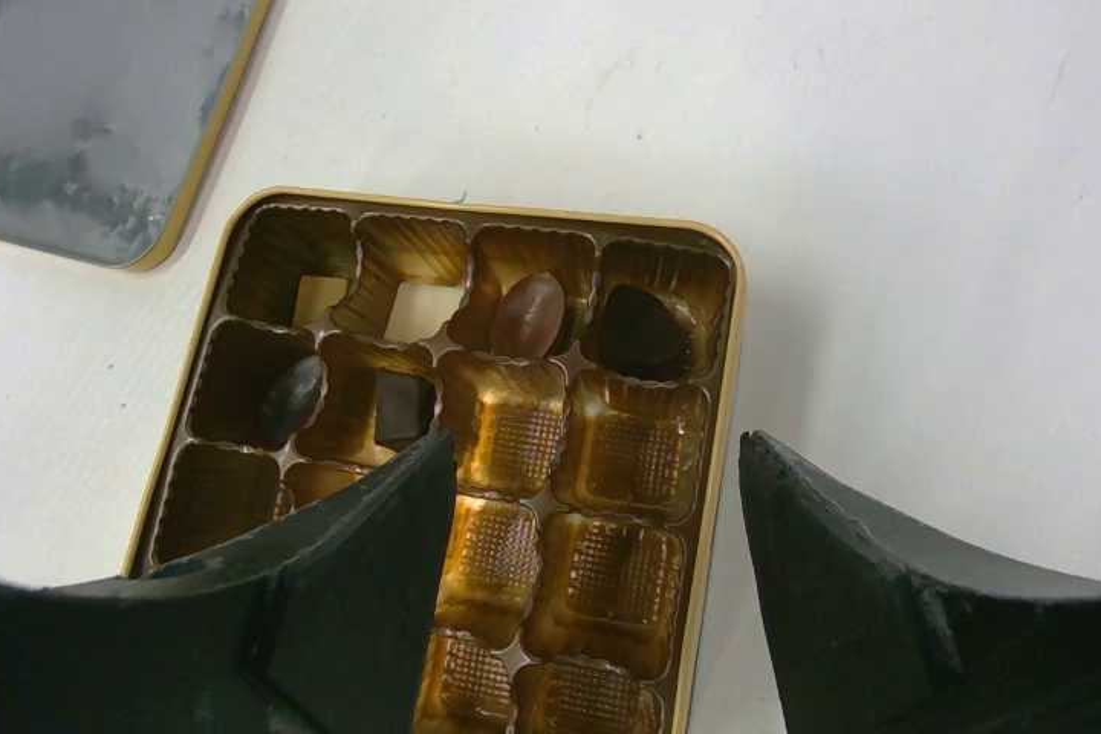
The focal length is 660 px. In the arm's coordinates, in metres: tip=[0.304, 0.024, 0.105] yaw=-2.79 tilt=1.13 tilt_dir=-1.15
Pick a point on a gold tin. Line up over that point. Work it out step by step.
Gold tin: pixel (589, 444)
Spot straight below the gripper: (637, 474)
Error right in the image ≈ -0.017 m
Error up in the image ≈ 0.012 m
Image right, in the arm's axes = (cos(yaw), sin(yaw)) = (cos(-2.79), sin(-2.79)) = (-0.939, -0.344)
Image up, in the arm's axes = (-sin(yaw), cos(yaw)) = (0.344, -0.939)
Move = error right × image right + error up × image up = -0.017 × (-0.939, -0.344) + 0.012 × (0.344, -0.939) = (0.020, -0.005) m
Goal = tip + move = (0.304, 0.024) + (0.020, -0.005) = (0.324, 0.019) m
Length of the move = √(0.020² + (-0.005)²) = 0.021 m
Already lined up (within 0.02 m)? 0.021 ≥ 0.02, so no
